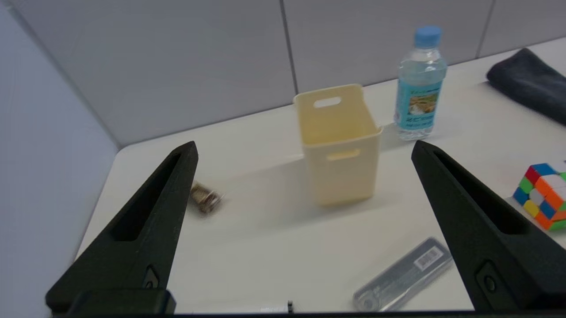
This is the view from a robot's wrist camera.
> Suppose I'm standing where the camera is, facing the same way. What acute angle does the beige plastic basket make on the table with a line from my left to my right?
86 degrees
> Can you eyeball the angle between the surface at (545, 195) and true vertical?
1 degree
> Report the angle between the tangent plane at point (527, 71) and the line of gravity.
57 degrees
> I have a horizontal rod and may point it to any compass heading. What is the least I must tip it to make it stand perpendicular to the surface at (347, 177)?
2 degrees
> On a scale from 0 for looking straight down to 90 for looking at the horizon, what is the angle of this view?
47 degrees
